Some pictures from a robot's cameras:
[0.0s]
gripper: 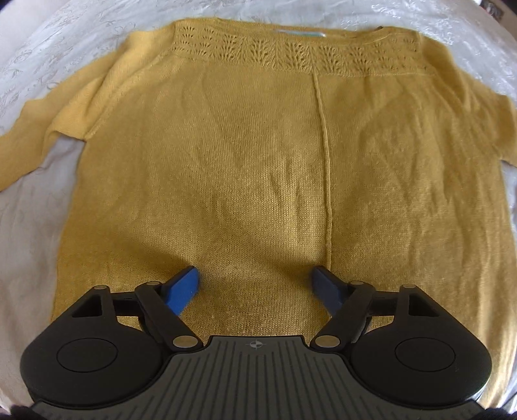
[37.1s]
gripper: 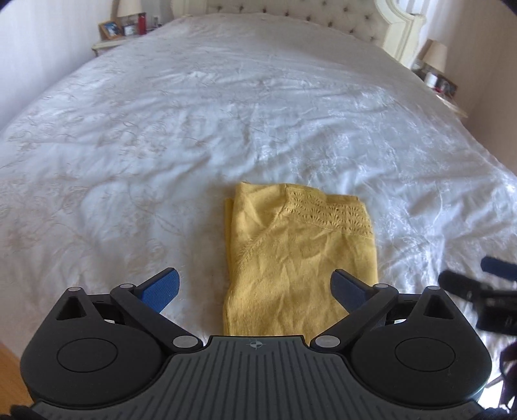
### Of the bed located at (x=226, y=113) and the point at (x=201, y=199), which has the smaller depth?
the point at (x=201, y=199)

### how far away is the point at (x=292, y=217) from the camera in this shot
33.2 cm

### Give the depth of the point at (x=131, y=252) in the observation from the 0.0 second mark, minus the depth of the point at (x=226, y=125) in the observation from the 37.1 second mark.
-33.7 cm

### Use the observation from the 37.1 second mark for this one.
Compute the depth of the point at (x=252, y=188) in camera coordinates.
35.0 cm

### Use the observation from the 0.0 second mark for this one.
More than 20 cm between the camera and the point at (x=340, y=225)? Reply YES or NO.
NO

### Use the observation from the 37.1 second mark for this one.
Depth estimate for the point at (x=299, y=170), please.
41.2 cm

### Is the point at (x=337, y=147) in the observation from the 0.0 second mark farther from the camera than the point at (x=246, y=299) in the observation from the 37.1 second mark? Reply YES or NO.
NO

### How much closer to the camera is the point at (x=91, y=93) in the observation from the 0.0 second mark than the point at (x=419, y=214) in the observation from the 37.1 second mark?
22.2 cm

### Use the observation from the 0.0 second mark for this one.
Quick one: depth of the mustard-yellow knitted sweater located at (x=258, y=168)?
13.6 cm

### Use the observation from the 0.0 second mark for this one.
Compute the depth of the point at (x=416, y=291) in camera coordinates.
7.9 cm

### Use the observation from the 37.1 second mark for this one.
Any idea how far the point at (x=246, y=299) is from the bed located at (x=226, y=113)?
40.0 cm

